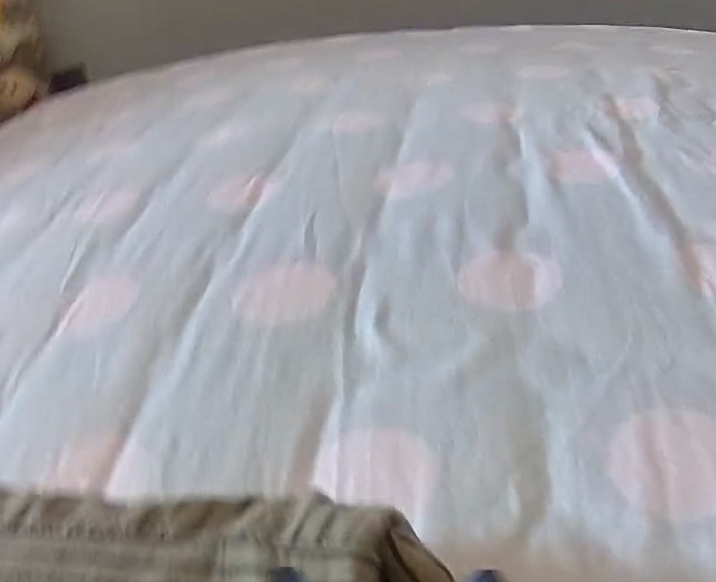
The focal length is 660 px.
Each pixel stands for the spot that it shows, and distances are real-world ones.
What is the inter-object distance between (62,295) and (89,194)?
22.8 centimetres

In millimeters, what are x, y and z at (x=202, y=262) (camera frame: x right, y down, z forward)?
(-123, -26, 539)

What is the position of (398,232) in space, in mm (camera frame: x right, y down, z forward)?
(30, -45, 529)

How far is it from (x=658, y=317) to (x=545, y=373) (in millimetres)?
90

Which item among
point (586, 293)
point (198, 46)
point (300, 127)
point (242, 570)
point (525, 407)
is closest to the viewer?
point (242, 570)

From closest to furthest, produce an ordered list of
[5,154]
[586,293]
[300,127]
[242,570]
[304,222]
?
[242,570]
[586,293]
[304,222]
[300,127]
[5,154]

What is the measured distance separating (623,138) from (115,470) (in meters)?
0.54

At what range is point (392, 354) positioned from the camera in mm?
391

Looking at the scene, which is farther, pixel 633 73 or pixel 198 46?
pixel 198 46

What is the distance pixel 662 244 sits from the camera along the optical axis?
453 millimetres

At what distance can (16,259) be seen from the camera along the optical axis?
63.2 cm

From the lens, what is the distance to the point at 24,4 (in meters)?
1.80

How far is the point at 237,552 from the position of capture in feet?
0.83

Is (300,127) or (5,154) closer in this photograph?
(300,127)

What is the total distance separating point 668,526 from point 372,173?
0.44m

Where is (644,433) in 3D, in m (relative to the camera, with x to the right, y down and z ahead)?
(0.138, 0.064, 0.305)

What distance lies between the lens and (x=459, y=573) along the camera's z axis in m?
0.26

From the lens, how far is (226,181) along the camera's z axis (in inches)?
26.54

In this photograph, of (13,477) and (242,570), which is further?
(13,477)

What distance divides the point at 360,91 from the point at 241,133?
0.566 ft

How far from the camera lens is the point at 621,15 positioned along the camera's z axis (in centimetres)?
148.0

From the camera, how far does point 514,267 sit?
45.8 cm

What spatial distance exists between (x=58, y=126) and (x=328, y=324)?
86.7 centimetres
